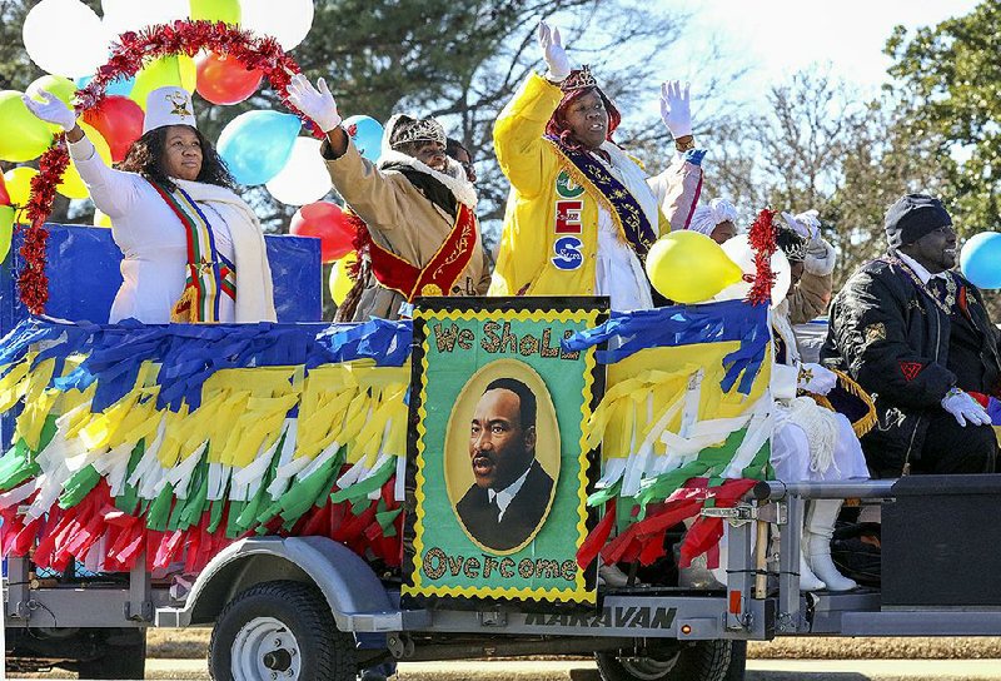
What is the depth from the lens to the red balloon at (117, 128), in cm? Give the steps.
Edges: (88, 110), (124, 158)
Physical size across the line of sight ≈ 25.2 cm
Size in the image = √((124 − 88)² + (158 − 110)²) = 60 px
Focal length ≈ 3680 px
Distance from the camera = focal length × physical size ÷ size in the image = 3680 × 25.2 ÷ 60 = 1545.6 cm
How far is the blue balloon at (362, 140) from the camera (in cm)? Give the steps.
Edges: (350, 116), (375, 161)
Physical size across the line of sight ≈ 26.1 cm
Size in the image = √((375 − 350)² + (161 − 116)²) = 51 px
Distance from the camera = focal length × physical size ÷ size in the image = 3680 × 26.1 ÷ 51 = 1883.3 cm
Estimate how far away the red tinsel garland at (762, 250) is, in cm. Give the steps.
Edges: (761, 210), (763, 303)
Physical size across the line of sight ≈ 28.5 cm
Size in the image = √((763 − 761)² + (303 − 210)²) = 93 px
Distance from the camera = focal length × physical size ÷ size in the image = 3680 × 28.5 ÷ 93 = 1127.7 cm
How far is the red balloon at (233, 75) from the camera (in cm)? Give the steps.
Edges: (196, 78), (263, 78)
Physical size across the line of sight ≈ 30.8 cm
Size in the image = 263 − 196 = 67 px
Distance from the camera = focal length × physical size ÷ size in the image = 3680 × 30.8 ÷ 67 = 1691.7 cm
